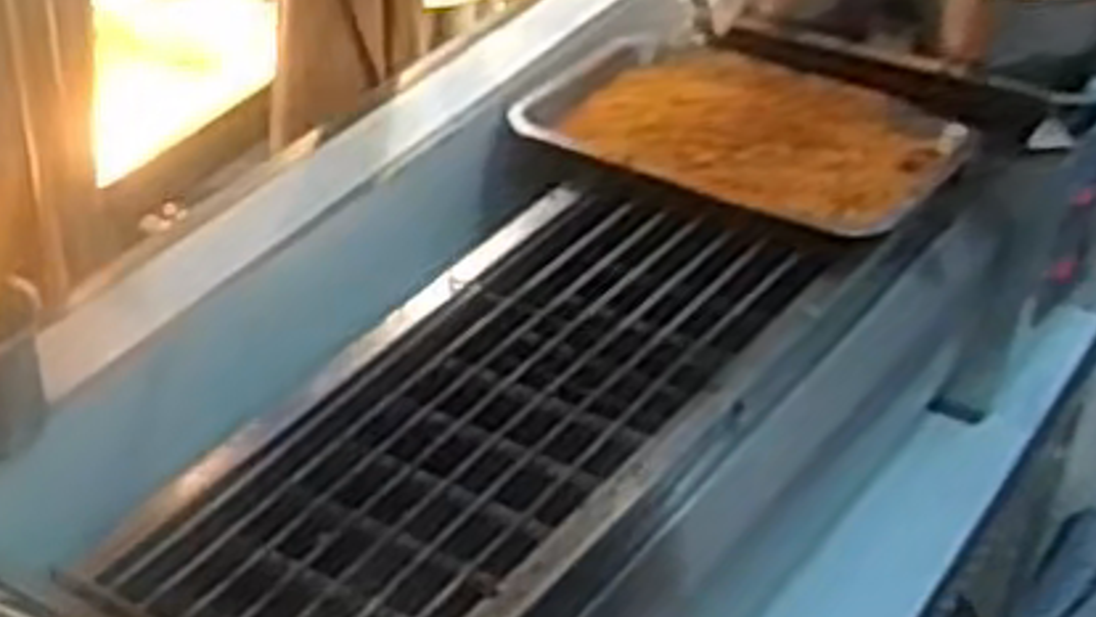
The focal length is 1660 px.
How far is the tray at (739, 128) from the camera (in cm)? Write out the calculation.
Opposite edges: (560, 74), (936, 191)
Physical span ≈ 28.9 cm
Apparent span = sqrt((936 - 560)^2 + (191 - 74)^2) = 394 px
Depth = focal length * physical span / apparent span = 1660 * 28.9 / 394 = 121.8 cm
